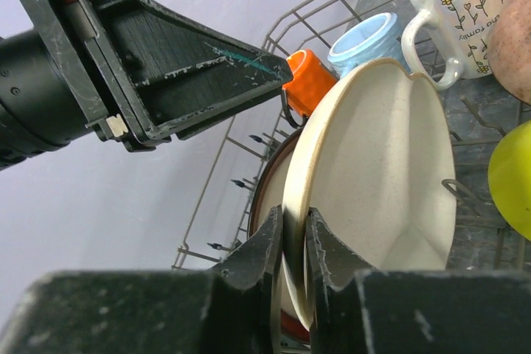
I need to know whether the white plate at column 372, row 164 is less than 5 cm from the hand's fingertips. Answer yes or no.
Answer:
no
